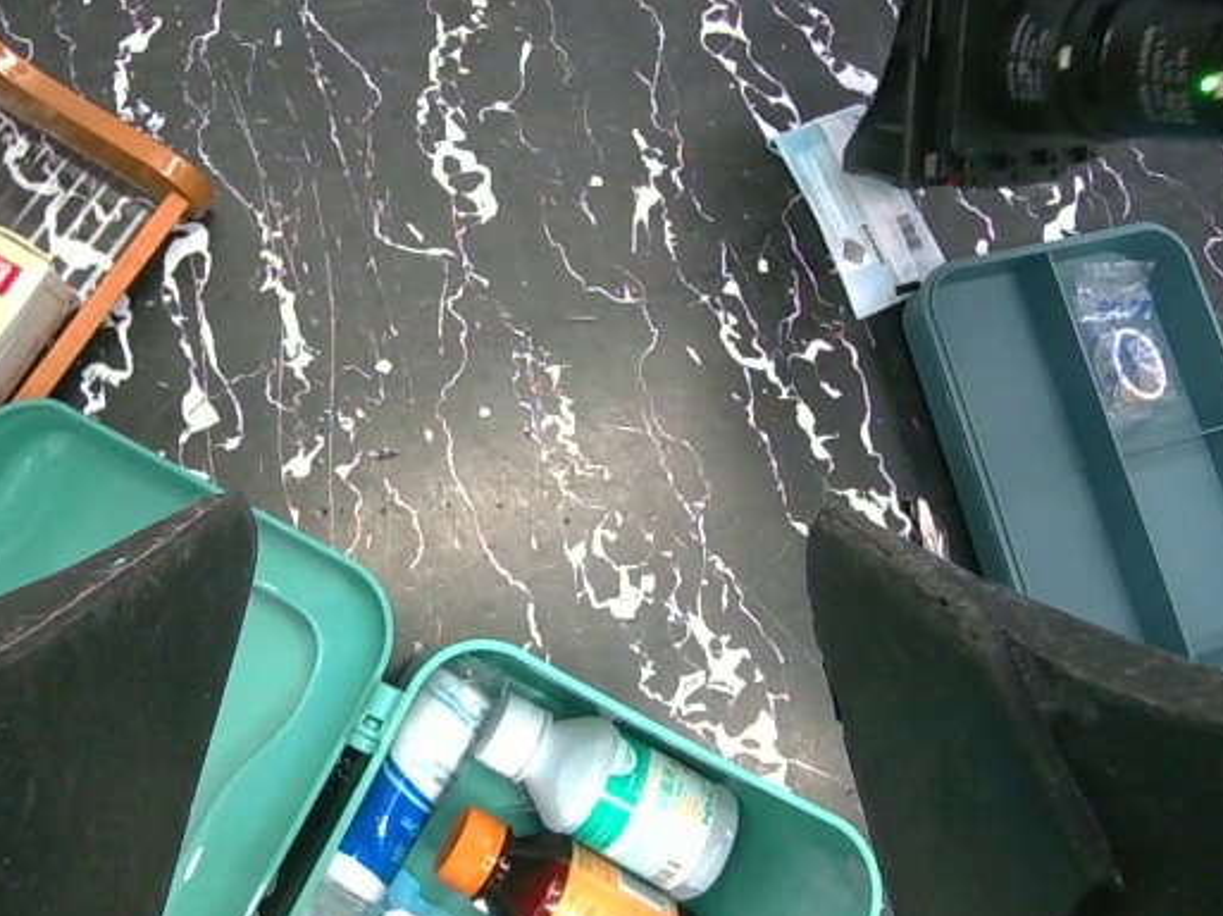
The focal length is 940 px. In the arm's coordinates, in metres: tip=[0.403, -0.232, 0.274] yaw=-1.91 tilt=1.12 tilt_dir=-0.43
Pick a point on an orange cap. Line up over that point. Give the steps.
Orange cap: at (470, 850)
Where the gripper would land: (416, 590)
Error right in the image ≈ 0.021 m
Error up in the image ≈ -0.095 m
Image right, in the arm's axes = (cos(yaw), sin(yaw)) = (cos(-1.91), sin(-1.91)) = (-0.333, -0.943)
Image up, in the arm's axes = (-sin(yaw), cos(yaw)) = (0.943, -0.333)
Move = error right × image right + error up × image up = 0.021 × (-0.333, -0.943) + (-0.095) × (0.943, -0.333) = (-0.097, 0.012) m
New position = tip + move = (0.403, -0.232) + (-0.097, 0.012) = (0.306, -0.220) m
Distance to move = √((-0.097)² + 0.012²) = 0.098 m
Lined up before the move (within 0.02 m)? 0.098 ≥ 0.02, so no
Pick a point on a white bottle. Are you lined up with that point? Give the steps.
White bottle: at (604, 788)
Where the gripper would land: (416, 590)
Error right in the image ≈ 0.068 m
Error up in the image ≈ -0.073 m
Image right, in the arm's axes = (cos(yaw), sin(yaw)) = (cos(-1.91), sin(-1.91)) = (-0.333, -0.943)
Image up, in the arm's axes = (-sin(yaw), cos(yaw)) = (0.943, -0.333)
Move = error right × image right + error up × image up = 0.068 × (-0.333, -0.943) + (-0.073) × (0.943, -0.333) = (-0.091, -0.040) m
New position = tip + move = (0.403, -0.232) + (-0.091, -0.040) = (0.312, -0.272) m
Distance to move = √((-0.091)² + (-0.040)²) = 0.099 m
Lined up (within 0.02 m)? 0.099 ≥ 0.02, so no
